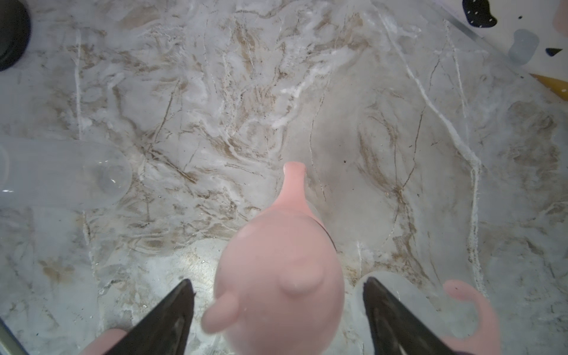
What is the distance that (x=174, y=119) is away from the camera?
0.28 meters

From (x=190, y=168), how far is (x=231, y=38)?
179 mm

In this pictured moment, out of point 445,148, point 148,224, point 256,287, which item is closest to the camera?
point 256,287

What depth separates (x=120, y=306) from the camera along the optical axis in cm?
27.4

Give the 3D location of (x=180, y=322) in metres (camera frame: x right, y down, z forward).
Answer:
(-0.042, 0.057, 0.083)

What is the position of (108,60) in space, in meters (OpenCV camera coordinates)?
(-0.253, -0.160, 0.292)

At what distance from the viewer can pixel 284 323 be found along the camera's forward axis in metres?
0.07

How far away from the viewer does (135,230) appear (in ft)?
0.91

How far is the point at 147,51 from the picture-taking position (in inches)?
11.34

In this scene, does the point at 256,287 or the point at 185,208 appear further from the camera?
the point at 185,208

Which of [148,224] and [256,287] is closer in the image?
[256,287]

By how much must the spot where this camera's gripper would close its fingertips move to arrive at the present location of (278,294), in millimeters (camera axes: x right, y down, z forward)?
(-1, -8, -19)

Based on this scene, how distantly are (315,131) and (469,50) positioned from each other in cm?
21.9

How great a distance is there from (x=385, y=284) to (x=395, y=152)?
15.5 centimetres

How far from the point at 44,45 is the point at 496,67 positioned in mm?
639

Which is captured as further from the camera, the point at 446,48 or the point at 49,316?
the point at 49,316

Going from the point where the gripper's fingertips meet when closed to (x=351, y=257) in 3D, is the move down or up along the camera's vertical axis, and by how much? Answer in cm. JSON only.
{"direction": "down", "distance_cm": 4.6}

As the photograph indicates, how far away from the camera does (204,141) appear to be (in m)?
0.28

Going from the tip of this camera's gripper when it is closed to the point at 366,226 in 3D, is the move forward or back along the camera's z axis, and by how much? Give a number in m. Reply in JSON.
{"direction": "forward", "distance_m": 0.158}

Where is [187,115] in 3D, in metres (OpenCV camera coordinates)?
(-0.129, -0.079, 0.279)

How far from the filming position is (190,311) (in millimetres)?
93

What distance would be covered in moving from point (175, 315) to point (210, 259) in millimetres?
202

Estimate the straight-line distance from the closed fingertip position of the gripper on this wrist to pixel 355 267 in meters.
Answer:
0.19

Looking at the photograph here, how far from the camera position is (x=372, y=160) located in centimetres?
25.7

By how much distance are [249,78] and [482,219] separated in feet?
1.12

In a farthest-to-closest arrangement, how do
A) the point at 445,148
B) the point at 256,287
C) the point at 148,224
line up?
the point at 148,224, the point at 445,148, the point at 256,287

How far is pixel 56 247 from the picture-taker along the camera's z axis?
0.29m
